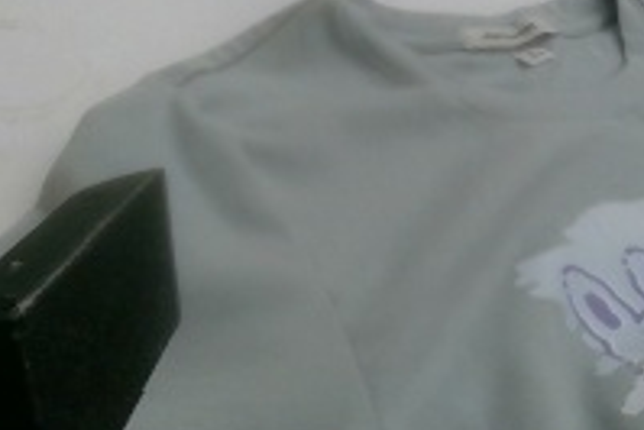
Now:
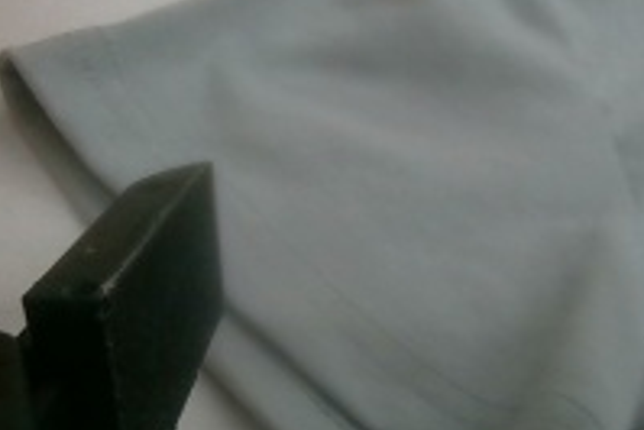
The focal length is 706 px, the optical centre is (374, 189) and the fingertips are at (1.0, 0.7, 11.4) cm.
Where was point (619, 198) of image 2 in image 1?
[357, 402]
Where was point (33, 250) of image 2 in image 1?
out of view
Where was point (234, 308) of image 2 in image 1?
out of view
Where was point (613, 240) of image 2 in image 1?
out of view
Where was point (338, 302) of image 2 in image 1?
out of view
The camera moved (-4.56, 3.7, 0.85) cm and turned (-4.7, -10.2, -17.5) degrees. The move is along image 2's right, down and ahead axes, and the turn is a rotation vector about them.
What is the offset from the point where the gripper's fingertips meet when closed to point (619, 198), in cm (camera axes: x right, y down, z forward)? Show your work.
Same point in image 1: (357, 402)
Lens distortion: small
Corrected for the turn = (357, 402) rotated by (4.7, 10.2, 17.5) degrees = (427, 346)
Disparity in x = 427 − 619 = -192 px
Pixels from centre = 427 − 374 = 53 px
Depth = (focal length × move right − pixels from centre × move ahead) / disparity = (706 × (-4.56) − 53 × 0.85) / (-192) = (-3219.36 − 45.05) / (-192) = -3264.41 / (-192) = 17.0 cm
Right of the camera = (x − centre x) × depth / focal length = (619 − 374) × 17.0 / 706 = 5.9 cm
Down from the camera = (y − centre y) × depth / focal length = (198 − 189) × 17.0 / 706 = 0.2 cm
From the fingertips = (right, down, depth) − fingertips = (5.9, 0.2, 17.0) − (1.0, 0.7, 11.4) = (4.9, -0.5, 5.6) cm
Would the fingertips close on that exact spot? no
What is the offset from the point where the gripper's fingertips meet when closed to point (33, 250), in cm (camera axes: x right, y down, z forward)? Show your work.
Same point in image 1: out of view, so can't triangulate
Depth ≈ 12.4 cm
Right of the camera = (x − centre x) × depth / focal length = (33 − 374) × 12.4 / 706 = -6.0 cm
Down from the camera = (y − centre y) × depth / focal length = (250 − 189) × 12.4 / 706 = 1.1 cm
From the fingertips = (right, down, depth) − fingertips = (-6.0, 1.1, 12.4) − (1.0, 0.7, 11.4) = (-7.0, 0.4, 1.0) cm
Would the fingertips close on that exact spot? no
